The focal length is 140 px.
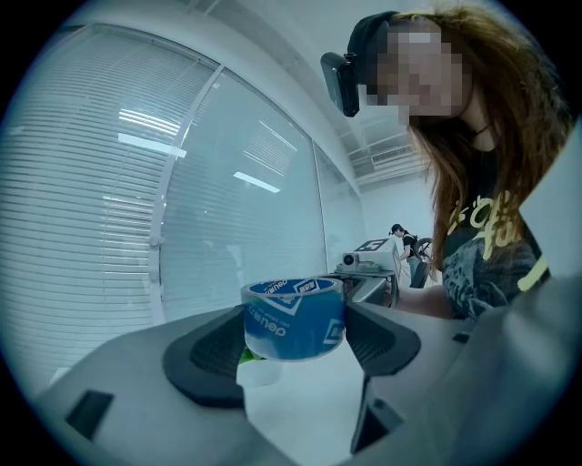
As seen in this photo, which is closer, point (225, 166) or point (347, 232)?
point (225, 166)

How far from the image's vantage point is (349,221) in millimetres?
1883

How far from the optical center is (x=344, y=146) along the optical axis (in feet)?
8.23

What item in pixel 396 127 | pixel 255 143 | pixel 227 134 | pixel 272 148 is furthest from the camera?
pixel 396 127

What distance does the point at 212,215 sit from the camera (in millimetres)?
490

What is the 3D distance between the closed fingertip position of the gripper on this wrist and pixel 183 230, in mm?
487

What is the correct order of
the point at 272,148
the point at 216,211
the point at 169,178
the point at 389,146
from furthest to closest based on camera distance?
the point at 389,146 > the point at 272,148 > the point at 216,211 > the point at 169,178

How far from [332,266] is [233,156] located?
1144 millimetres

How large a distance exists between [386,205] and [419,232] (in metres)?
0.92

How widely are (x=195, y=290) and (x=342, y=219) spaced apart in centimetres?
160.1

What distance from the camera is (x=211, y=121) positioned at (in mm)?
497

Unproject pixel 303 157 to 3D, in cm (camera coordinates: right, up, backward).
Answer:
(9.3, 66.0, -111.0)

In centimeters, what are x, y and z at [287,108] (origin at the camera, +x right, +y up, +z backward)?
(-4.6, 118.5, -103.9)

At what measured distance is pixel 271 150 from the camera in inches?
31.59

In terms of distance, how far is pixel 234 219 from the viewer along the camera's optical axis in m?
0.56

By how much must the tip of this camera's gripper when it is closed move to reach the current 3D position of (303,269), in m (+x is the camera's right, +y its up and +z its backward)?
(0.063, -0.190, -0.777)

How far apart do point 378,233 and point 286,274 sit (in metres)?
2.74

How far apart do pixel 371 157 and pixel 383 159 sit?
0.868 ft

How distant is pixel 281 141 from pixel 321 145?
87.7 centimetres

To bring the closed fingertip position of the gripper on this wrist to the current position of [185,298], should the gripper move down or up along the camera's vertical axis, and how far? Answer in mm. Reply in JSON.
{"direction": "down", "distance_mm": 168}

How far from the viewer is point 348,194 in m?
2.11

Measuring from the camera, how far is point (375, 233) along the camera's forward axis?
2.76 m

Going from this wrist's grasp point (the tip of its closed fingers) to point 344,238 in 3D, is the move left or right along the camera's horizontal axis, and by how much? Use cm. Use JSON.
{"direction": "right", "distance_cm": 61.1}

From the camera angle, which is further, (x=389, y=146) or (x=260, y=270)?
(x=389, y=146)

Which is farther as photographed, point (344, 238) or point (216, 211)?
point (344, 238)

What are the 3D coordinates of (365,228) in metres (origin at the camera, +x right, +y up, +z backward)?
(1.612, 0.096, -2.842)

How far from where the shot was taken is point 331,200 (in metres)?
1.44
